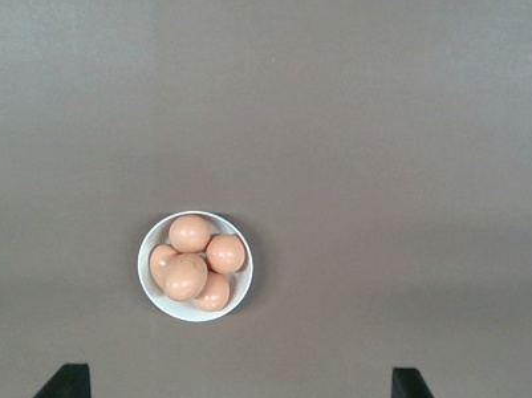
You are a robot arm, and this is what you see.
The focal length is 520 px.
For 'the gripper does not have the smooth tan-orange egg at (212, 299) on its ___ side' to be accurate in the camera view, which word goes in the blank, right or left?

right

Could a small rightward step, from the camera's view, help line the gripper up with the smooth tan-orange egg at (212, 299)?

no

